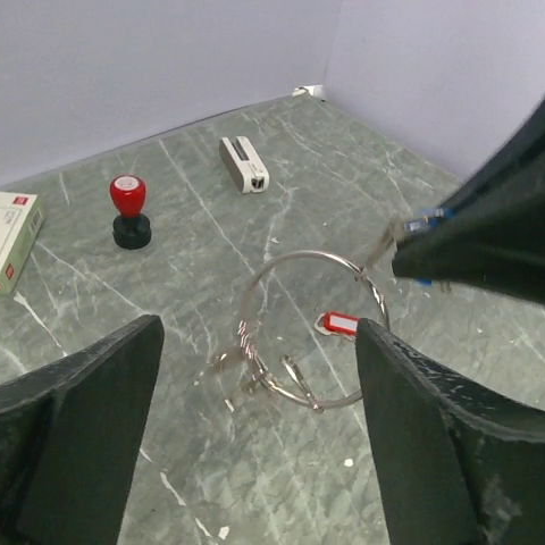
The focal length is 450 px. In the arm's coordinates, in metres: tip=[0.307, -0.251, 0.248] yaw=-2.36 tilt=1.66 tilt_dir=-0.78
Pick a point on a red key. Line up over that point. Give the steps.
Red key: pixel (340, 324)
Where the gripper would land: (229, 534)
Offset right in the picture ≈ 0.095 m
Offset up in the picture ≈ 0.196 m
Picture right, in the arm's axes = (cos(yaw), sin(yaw)) = (cos(-2.36), sin(-2.36)) = (-0.710, -0.704)
Picture up, in the arm's axes = (-sin(yaw), cos(yaw)) = (0.704, -0.710)
Move = offset right × picture right + offset up × picture up = 0.095 × (-0.710, -0.704) + 0.196 × (0.704, -0.710) = (0.071, -0.206) m
Target = tip + move = (0.307, -0.251) + (0.071, -0.206) = (0.378, -0.457) m
Distance to move = √(0.071² + (-0.206)²) = 0.218 m
Lined up to begin with (within 0.02 m)? 0.218 ≥ 0.02, so no
